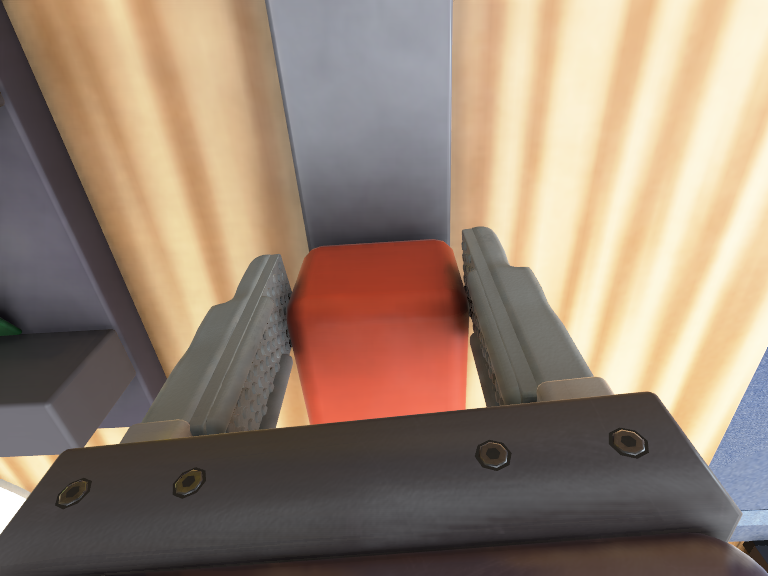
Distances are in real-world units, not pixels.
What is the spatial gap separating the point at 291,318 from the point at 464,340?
0.056 metres

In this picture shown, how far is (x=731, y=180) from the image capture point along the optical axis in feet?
0.629

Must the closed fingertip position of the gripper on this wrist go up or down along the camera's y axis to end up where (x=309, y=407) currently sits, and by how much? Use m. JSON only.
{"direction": "down", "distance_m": 0.047}

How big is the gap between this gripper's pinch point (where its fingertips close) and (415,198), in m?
0.038

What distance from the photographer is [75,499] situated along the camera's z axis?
0.062 metres

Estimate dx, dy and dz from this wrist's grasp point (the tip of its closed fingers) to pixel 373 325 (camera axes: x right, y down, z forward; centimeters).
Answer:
(0.0, 1.6, -1.9)

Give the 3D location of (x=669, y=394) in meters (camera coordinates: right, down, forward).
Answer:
(0.170, 0.064, 0.259)

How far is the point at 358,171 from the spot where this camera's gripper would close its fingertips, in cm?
4.2

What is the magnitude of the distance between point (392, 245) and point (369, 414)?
2.47 inches

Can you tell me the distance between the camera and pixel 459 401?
153 millimetres

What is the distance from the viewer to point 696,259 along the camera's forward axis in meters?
0.212

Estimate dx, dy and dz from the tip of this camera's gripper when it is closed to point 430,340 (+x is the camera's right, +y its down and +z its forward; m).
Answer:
(0.018, 0.021, -0.016)

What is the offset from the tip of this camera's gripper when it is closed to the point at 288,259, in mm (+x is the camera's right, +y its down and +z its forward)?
(-44, -10, 59)

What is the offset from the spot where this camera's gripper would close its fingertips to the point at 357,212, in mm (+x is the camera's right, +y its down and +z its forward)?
(-8, -26, 20)

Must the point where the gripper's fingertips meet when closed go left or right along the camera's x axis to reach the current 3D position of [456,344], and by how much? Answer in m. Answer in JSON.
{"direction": "right", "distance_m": 0.026}

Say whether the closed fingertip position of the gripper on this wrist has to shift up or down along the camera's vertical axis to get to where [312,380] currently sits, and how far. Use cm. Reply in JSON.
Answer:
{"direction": "down", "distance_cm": 3.6}

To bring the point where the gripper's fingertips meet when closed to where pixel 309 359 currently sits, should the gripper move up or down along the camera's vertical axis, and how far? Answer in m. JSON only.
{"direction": "down", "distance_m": 0.028}

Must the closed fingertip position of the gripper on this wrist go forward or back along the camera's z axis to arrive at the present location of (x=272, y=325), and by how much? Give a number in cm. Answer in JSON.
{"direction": "back", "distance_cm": 2.2}

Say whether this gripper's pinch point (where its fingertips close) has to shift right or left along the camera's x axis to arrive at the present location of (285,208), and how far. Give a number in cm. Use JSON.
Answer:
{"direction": "left", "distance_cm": 4.2}

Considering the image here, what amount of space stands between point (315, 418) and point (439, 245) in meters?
0.078
